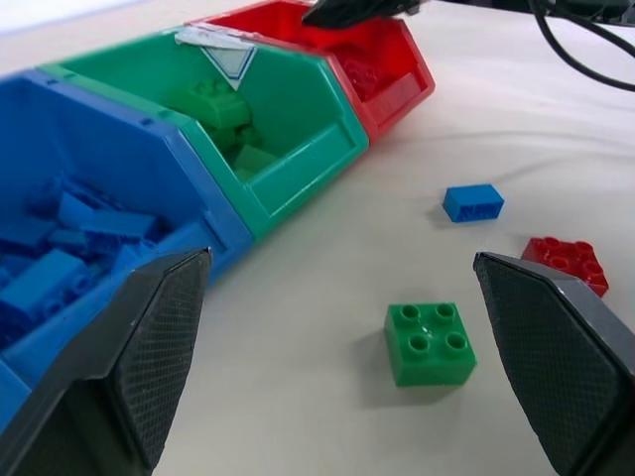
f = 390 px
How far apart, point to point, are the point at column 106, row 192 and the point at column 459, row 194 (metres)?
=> 0.225 metres
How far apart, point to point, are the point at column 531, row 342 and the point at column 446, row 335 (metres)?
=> 0.093 metres
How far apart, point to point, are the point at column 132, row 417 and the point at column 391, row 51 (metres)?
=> 0.359 metres
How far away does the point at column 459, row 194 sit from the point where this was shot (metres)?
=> 0.256 metres
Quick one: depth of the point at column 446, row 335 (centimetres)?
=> 16.7 centimetres
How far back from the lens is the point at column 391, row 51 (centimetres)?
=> 34.5 centimetres
